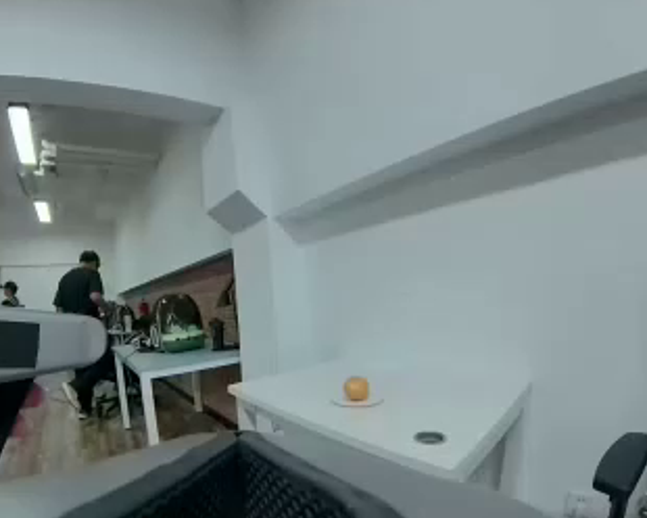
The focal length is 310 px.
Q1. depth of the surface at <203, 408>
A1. 2.594 metres

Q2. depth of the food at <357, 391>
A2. 0.838 metres

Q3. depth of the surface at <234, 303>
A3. 1.948 metres

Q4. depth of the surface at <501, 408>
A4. 0.696 metres

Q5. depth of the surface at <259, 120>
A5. 1.658 metres

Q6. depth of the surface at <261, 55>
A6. 1.642 metres

